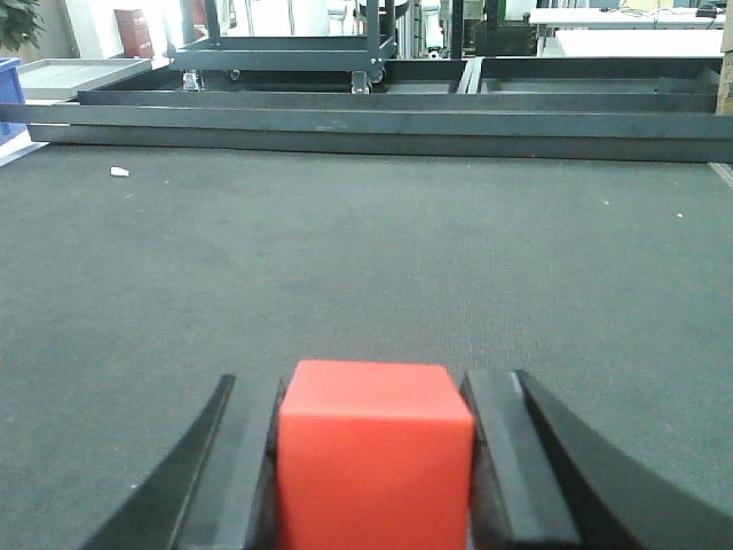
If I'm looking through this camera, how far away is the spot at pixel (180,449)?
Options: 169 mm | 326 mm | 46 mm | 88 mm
88 mm

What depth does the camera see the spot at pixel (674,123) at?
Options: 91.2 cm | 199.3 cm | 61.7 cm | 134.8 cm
91.2 cm

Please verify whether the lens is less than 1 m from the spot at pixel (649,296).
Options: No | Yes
Yes

